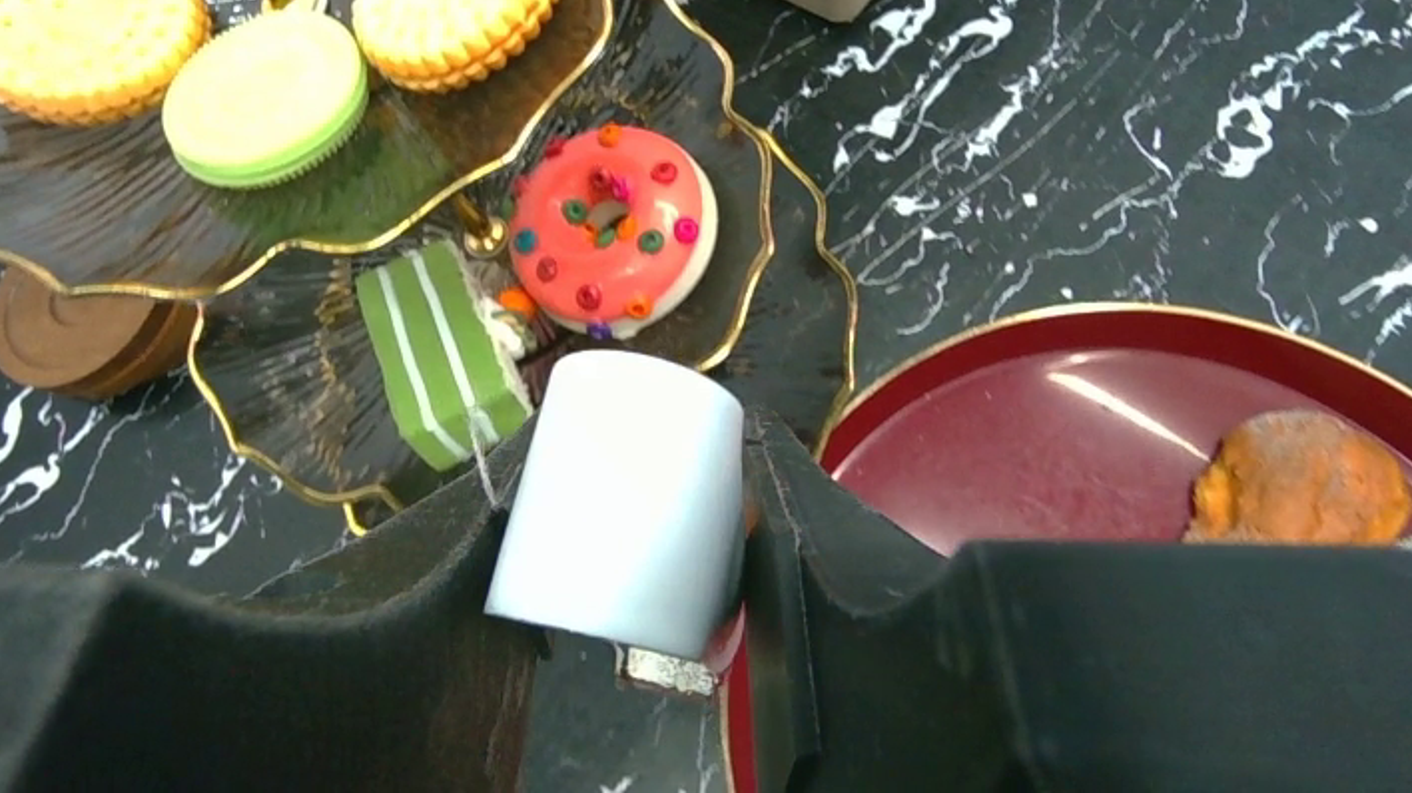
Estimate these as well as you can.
<question>the white cup, width
Report lengths in millimeters. Return JSON.</question>
<answer>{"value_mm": 29}</answer>
<question>Is the red tray or the white cup the nearer one? Return JSON.</question>
<answer>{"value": "white cup"}</answer>
